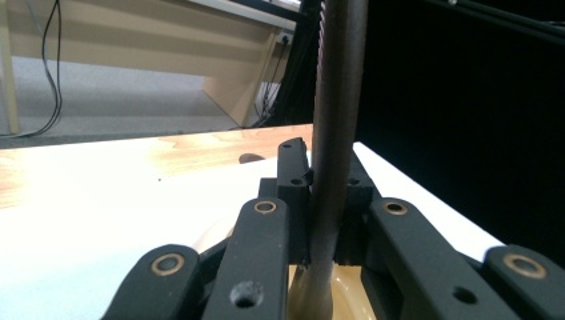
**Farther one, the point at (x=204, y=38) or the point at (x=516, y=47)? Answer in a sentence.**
Between the point at (x=204, y=38) and the point at (x=516, y=47), the one lying at greater depth is the point at (x=204, y=38).

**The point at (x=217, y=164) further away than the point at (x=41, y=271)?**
Yep.

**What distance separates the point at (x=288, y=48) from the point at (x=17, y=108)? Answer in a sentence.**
The 3D distance between the point at (x=288, y=48) and the point at (x=17, y=108) comes to 138.8 cm.

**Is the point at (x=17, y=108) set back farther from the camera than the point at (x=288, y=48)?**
Nope.

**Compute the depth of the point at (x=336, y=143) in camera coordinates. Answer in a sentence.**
The estimated depth of the point at (x=336, y=143) from the camera is 7.2 cm.

